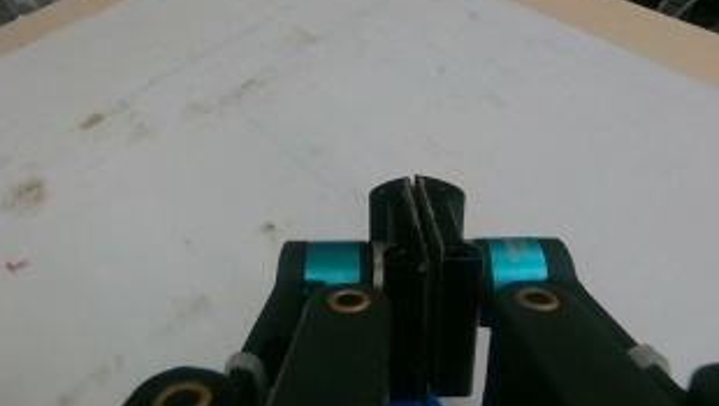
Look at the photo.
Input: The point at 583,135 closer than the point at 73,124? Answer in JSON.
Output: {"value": true}
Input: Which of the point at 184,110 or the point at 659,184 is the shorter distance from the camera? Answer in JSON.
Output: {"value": "point at 659,184"}
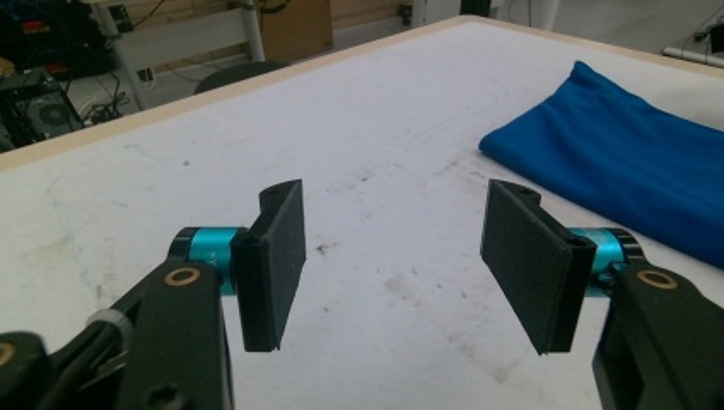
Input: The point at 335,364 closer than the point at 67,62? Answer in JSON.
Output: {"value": true}
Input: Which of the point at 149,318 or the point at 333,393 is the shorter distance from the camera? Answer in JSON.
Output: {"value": "point at 149,318"}
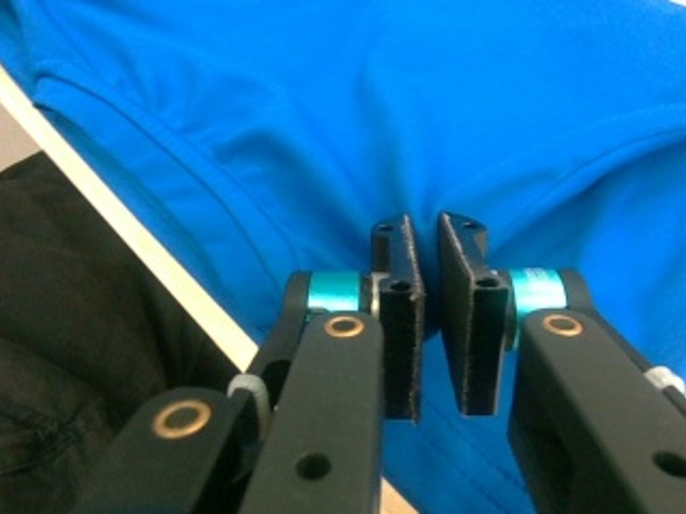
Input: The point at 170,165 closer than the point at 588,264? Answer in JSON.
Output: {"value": false}
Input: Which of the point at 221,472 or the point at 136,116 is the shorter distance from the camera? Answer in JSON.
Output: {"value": "point at 221,472"}
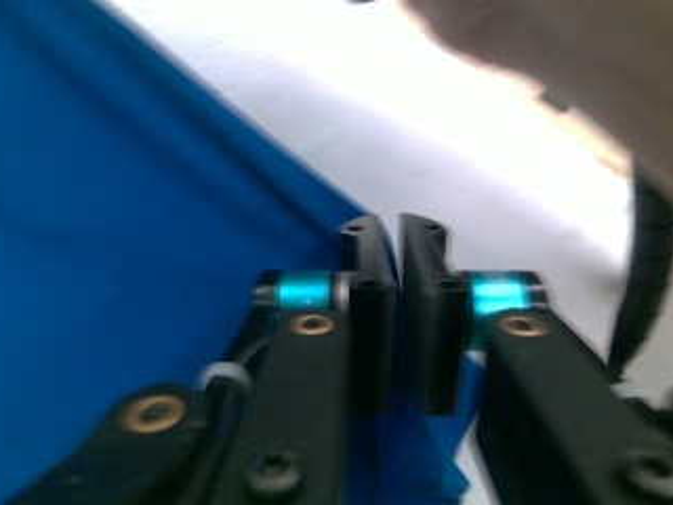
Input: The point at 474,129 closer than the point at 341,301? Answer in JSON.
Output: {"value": false}
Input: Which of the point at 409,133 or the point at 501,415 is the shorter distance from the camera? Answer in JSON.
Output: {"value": "point at 501,415"}
